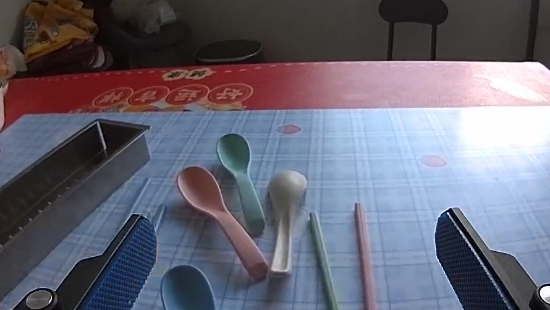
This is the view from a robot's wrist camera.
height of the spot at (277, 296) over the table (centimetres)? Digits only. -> 0.0
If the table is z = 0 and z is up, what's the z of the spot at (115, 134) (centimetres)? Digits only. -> 2.6
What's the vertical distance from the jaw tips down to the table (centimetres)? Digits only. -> 13.5
